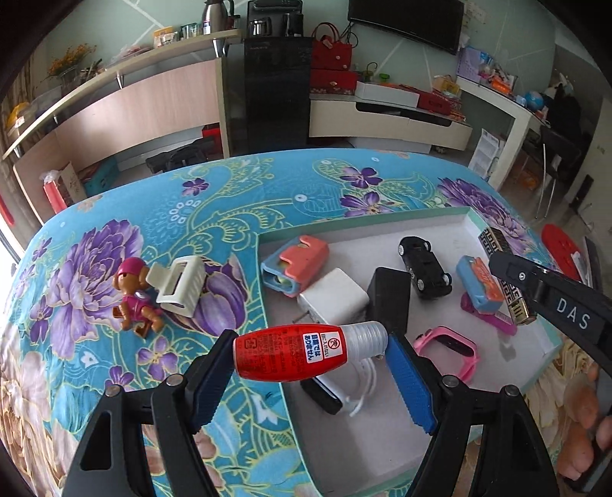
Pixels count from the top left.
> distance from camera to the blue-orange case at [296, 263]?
That's 186 millimetres.
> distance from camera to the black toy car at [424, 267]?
That's 205 millimetres.
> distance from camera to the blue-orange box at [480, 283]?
That's 187 millimetres.
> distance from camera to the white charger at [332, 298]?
That's 179 millimetres.
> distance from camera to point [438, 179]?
That's 352 millimetres.
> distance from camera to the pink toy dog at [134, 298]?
That's 170 millimetres.
